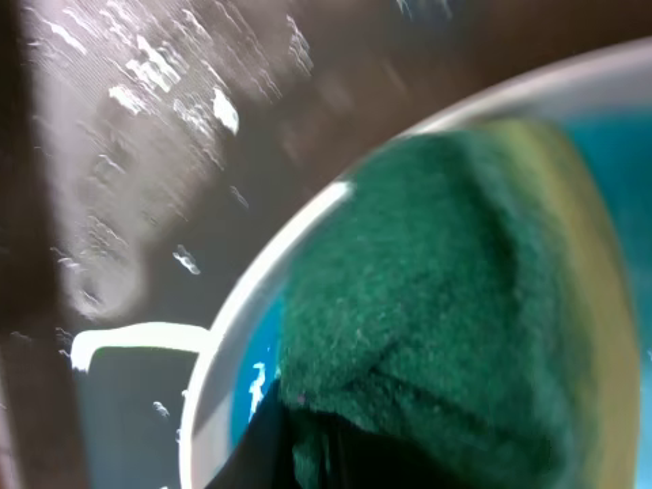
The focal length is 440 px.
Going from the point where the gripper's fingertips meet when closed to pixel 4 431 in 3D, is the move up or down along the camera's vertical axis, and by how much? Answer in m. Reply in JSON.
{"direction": "down", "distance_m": 0.021}

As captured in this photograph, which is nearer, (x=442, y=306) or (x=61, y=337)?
(x=442, y=306)

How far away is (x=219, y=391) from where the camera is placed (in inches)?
4.17

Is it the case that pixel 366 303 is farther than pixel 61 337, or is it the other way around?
pixel 61 337

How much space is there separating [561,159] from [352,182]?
0.04 meters

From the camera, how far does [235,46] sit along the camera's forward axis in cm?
8.6

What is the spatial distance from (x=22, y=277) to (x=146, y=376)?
0.04 m

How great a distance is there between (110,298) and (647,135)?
0.391 ft

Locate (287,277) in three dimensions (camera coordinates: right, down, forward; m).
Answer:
(-0.008, 0.007, 0.091)

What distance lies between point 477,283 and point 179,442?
9.1 cm

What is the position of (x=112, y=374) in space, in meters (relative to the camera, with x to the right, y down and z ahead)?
(-0.057, 0.035, 0.115)

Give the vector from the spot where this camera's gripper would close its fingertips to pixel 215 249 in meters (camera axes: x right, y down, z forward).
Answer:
(-0.022, -0.033, 0.005)

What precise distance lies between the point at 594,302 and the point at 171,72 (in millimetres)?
97

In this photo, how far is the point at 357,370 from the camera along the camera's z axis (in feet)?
0.28

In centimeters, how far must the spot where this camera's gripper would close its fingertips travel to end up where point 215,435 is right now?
3.3

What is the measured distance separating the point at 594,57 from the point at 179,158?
0.268ft

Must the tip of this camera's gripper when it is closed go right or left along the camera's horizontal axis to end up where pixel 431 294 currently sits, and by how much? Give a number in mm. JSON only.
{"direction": "right", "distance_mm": 23}

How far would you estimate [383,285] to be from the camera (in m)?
0.09

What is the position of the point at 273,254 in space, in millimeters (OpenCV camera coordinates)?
(-11, 2, 95)

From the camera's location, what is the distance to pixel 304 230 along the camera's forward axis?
0.297 feet

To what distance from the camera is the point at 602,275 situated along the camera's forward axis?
0.294 ft

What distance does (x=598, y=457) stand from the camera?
9.9cm

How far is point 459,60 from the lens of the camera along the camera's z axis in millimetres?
83

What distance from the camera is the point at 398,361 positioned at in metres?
0.09
